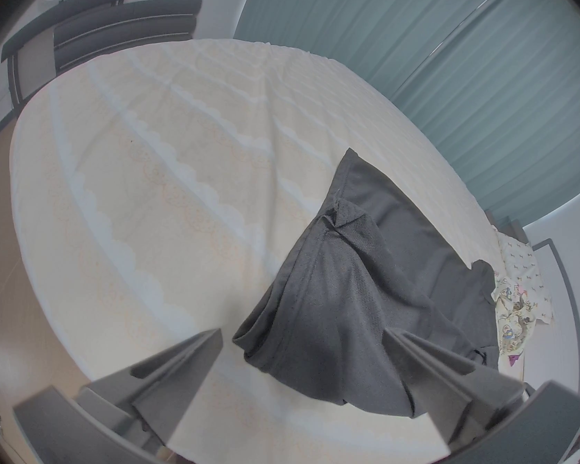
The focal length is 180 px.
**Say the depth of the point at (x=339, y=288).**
approx. 13.6 centimeters

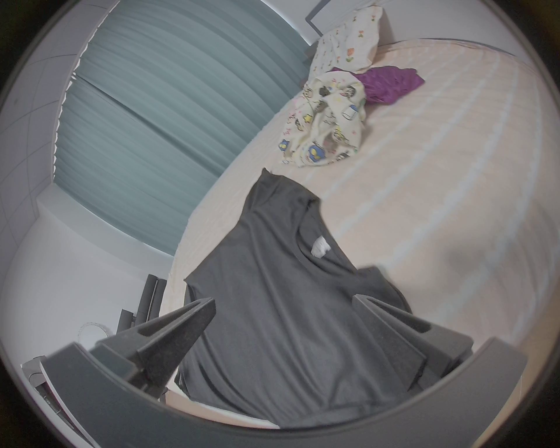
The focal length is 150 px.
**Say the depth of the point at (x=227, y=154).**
approx. 145.7 centimeters

